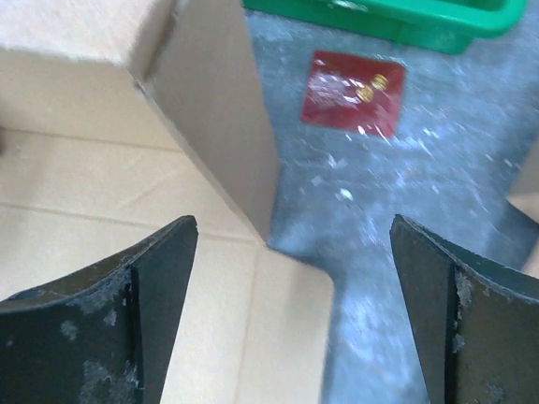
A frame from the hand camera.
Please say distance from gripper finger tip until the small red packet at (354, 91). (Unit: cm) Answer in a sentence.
The gap from the gripper tips to the small red packet at (354, 91) is around 15.6 centimeters.
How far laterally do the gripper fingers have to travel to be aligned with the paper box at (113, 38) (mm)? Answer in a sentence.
In the left-right direction, the paper box at (113, 38) is displaced from the claw by 37 millimeters to the left.
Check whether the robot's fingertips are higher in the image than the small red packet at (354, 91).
No.
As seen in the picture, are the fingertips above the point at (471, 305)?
Yes.
